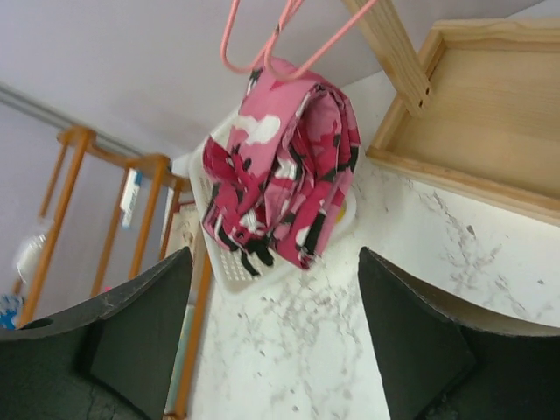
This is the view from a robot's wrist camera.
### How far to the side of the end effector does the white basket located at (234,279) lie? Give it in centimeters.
For the white basket: 7.0 centimetres to the left.

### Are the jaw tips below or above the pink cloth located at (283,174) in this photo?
In the photo, the jaw tips are below the pink cloth located at (283,174).

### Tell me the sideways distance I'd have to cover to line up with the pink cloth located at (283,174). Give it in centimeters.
Looks like 1.0 centimetres to the right.

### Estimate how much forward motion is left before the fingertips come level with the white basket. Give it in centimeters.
20.2 centimetres forward.

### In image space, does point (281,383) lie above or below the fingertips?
Point (281,383) appears below the fingertips in the picture.

